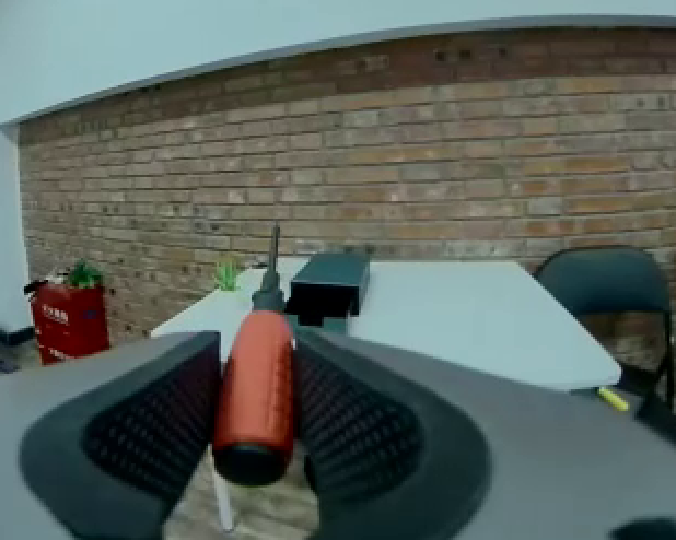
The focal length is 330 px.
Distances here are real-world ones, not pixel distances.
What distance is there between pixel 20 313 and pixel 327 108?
7.195 feet

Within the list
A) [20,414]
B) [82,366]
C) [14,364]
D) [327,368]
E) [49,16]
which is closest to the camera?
[20,414]

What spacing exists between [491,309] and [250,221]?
77.9 cm

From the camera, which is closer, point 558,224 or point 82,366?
point 82,366

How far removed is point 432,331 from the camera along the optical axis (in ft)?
2.078

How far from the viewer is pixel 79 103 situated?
111.7cm

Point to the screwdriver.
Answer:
(259,383)

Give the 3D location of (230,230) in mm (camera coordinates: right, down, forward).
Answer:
(-378, -130, 1135)

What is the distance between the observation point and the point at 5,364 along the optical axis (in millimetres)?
1334

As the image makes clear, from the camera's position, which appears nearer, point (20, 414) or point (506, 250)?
point (20, 414)

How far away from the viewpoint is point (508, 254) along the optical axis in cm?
98.5

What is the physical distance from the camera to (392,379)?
0.087 meters

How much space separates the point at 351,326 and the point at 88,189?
4.538 feet

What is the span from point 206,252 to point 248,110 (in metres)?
0.553

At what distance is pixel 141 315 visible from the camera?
4.437 ft

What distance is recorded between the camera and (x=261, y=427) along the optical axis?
103 millimetres

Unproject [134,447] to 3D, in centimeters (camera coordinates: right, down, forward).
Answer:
(-4.5, 4.6, 7.0)

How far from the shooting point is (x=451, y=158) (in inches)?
36.75
